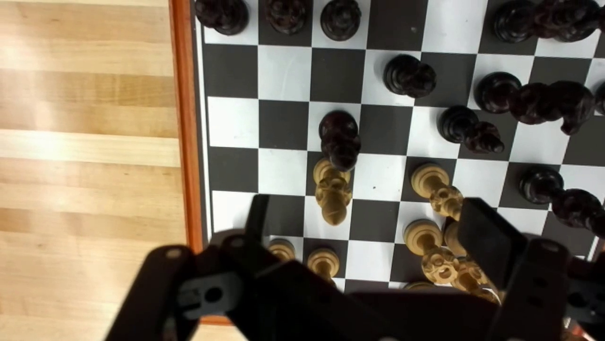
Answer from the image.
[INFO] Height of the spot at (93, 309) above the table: 0.0cm.
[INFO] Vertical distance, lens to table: 28.6cm.
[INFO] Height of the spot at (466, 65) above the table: 1.6cm.
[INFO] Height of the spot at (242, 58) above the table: 1.7cm.
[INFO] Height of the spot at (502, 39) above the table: 2.3cm.
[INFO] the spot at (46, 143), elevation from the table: 0.0cm.
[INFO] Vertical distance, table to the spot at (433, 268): 7.1cm.
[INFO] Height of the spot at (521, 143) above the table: 1.6cm.
